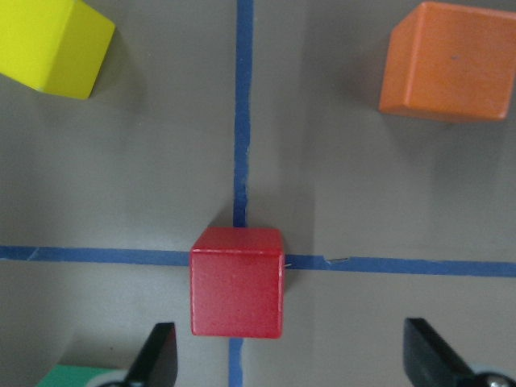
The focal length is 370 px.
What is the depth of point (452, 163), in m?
0.230
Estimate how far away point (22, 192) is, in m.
0.244
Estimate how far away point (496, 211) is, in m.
0.233
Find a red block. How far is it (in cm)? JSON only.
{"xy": [237, 264], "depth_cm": 19.4}
